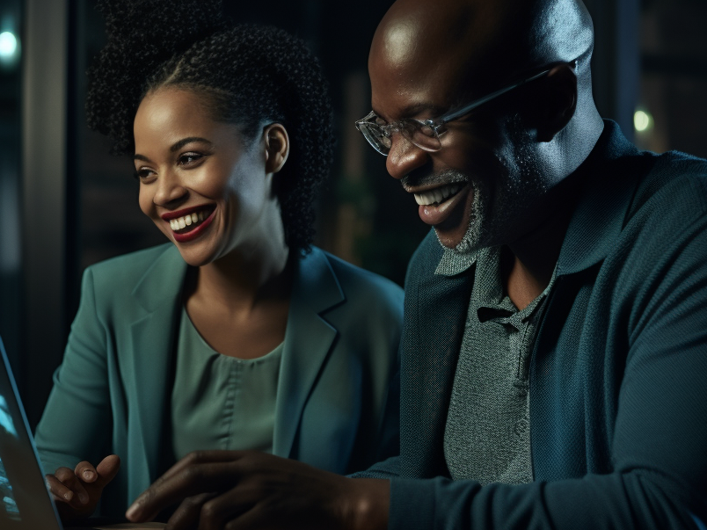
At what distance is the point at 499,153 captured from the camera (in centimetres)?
140

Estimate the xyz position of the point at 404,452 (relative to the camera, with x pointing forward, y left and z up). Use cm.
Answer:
(161, -7, -26)

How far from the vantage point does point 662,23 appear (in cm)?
848

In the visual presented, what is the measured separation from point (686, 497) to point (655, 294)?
0.78 feet

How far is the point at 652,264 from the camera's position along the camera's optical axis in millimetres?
1286

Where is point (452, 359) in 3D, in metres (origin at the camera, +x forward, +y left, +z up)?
(1.59, -0.14, -0.13)

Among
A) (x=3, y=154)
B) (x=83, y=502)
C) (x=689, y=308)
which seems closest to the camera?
(x=689, y=308)

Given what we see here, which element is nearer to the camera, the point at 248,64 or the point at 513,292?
the point at 513,292

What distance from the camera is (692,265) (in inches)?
48.7

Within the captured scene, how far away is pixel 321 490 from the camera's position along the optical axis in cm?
115

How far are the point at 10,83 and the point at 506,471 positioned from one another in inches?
340

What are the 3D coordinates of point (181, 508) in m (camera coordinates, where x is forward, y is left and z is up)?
(1.16, 0.17, -0.25)

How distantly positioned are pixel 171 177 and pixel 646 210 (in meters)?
0.84

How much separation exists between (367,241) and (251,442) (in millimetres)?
4180

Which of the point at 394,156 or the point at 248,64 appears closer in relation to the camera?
the point at 394,156

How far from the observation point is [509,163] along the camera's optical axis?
55.4 inches

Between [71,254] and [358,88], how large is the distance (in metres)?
6.04

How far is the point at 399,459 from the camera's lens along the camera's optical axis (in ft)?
5.39

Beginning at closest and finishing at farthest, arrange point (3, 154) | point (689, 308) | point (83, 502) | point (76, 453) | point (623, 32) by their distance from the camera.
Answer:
point (689, 308), point (83, 502), point (76, 453), point (623, 32), point (3, 154)

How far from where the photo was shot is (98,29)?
7.04 meters

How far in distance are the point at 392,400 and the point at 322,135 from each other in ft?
1.76

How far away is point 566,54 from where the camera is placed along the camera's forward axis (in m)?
1.43

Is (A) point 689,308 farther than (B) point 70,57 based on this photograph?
No
